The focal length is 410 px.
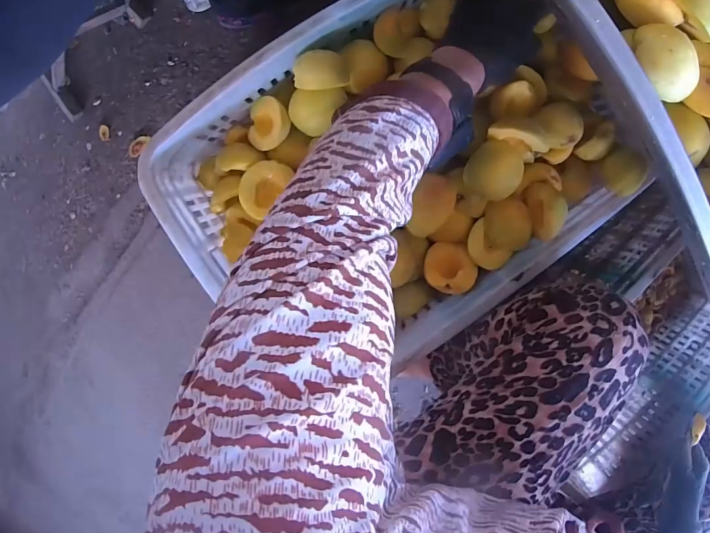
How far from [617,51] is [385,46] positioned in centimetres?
26.2

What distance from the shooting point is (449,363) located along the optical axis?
45.5 centimetres

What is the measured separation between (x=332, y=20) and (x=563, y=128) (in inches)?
10.63

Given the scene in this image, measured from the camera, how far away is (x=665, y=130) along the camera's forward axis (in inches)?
8.12

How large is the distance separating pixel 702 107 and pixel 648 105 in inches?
2.76

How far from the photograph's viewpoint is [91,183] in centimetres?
65.2

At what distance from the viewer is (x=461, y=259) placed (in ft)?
1.487

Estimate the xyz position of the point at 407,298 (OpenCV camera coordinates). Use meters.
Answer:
(0.063, 0.038, 0.486)

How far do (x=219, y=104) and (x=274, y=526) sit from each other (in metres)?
0.388

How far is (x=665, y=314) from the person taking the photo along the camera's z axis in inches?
27.91

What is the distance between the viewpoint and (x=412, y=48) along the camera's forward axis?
41.9 centimetres

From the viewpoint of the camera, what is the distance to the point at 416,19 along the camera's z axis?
411 millimetres

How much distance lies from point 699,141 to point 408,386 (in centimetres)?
60.4

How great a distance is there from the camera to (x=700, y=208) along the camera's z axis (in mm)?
218

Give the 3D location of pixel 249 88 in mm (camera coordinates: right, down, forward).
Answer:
(-123, -188, 401)

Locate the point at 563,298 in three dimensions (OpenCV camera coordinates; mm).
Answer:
(194, 33, 344)

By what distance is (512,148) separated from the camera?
1.271 ft

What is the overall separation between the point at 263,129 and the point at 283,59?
8.9 centimetres
